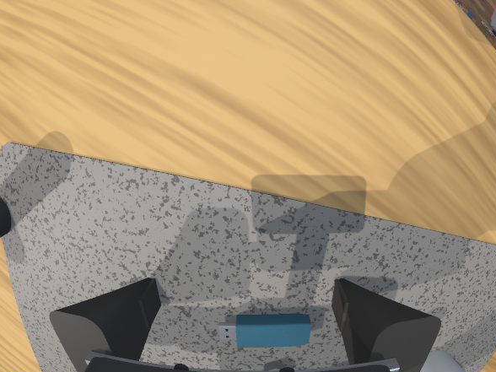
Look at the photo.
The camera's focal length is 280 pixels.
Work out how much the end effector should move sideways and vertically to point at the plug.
1.2 centimeters right, then 1.7 centimeters down
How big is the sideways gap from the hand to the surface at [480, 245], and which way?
14.5 centimeters right
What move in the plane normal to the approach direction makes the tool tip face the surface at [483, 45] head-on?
13.2 centimeters right, then 13.7 centimeters up
